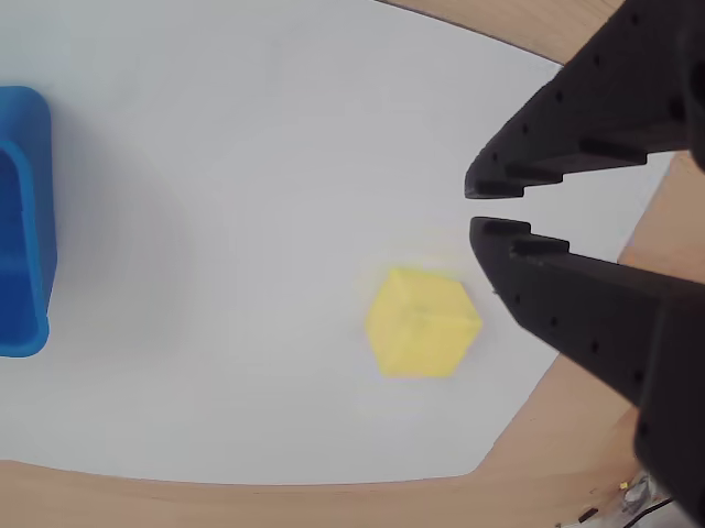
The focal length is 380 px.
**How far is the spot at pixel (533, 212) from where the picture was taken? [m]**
approx. 0.306 m

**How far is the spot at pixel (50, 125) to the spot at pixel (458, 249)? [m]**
approx. 0.287 m

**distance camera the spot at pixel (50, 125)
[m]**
approx. 0.209 m

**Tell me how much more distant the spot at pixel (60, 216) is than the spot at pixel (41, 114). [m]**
approx. 0.034 m

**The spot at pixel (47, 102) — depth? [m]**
approx. 0.202 m

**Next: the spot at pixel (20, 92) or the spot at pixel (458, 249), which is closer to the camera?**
the spot at pixel (20, 92)

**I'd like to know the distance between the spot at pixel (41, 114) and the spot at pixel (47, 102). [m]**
approx. 0.008 m

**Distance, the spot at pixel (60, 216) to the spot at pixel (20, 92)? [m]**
approx. 0.070 m

